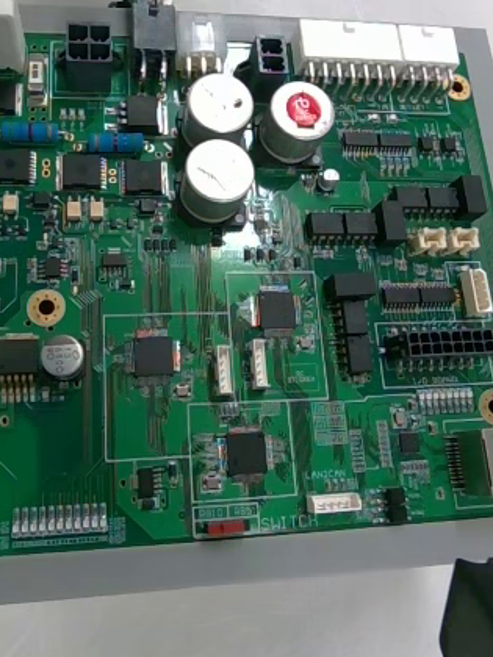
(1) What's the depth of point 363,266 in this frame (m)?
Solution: 0.173 m
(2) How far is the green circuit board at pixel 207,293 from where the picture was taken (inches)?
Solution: 6.4 in
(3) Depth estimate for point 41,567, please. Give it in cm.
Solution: 14.1 cm
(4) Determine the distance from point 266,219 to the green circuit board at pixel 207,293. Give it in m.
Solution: 0.028 m
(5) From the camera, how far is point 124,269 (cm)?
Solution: 15.7 cm
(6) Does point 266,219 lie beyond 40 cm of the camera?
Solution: nope
